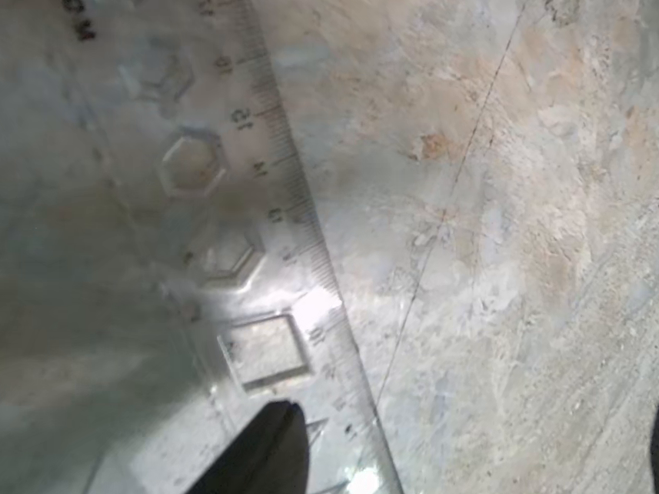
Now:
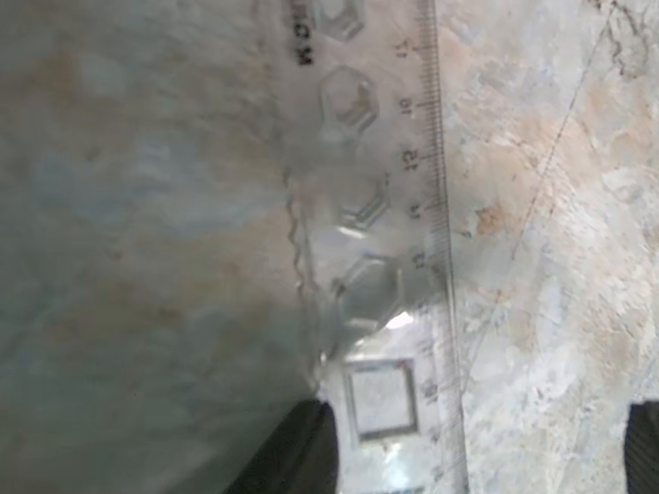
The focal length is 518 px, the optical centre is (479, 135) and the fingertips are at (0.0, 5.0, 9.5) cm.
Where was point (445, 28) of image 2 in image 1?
out of view
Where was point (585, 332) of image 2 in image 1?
[525, 253]
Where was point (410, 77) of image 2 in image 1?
[356, 12]
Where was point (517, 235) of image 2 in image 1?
[459, 161]
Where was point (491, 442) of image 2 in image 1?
[441, 345]
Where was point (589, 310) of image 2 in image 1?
[528, 233]
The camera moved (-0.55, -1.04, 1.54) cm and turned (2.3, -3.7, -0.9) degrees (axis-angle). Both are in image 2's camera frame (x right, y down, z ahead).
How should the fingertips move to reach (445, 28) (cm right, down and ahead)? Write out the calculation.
Same point in image 1: out of view, so can't triangulate
Depth ~ 10.4 cm
Right of the camera = (x - centre x) * depth / focal length = (445 - 479) * 10.4 / 518 = -0.7 cm
Down from the camera = (y - centre y) * depth / focal length = (28 - 135) * 10.4 / 518 = -2.1 cm
From the fingertips = (right, down, depth) - fingertips = (-0.7, -2.1, 10.4) - (0.0, 5.0, 9.5) = (-0.7, -7.1, 0.9) cm
If I closed now, would that point be between the fingertips? no
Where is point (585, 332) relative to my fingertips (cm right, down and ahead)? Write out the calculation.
Same point in image 1: (525, 253)
Lens distortion: small
Without the rotation = (525, 253) rotated by (-2.3, 3.7, 0.9) degrees = (558, 277)
Disparity in y = 277 - 332 = -55 px
Pixels from centre = 277 - 135 = 142 px
Depth = (focal length * move down - pixels from centre * move ahead) / disparity = (518 * (-1.04) - 142 * 1.54) / (-55) = (-538.72 - 218.68) / (-55) = -757.4 / (-55) = 13.8 cm
Right of the camera ~ 2.8 cm
Down from the camera ~ 4.9 cm
From the fingertips = (right, down, depth) - fingertips = (2.8, 4.9, 13.8) - (0.0, 5.0, 9.5) = (2.8, -0.1, 4.3) cm
If I closed now, would that point be between the fingertips? no
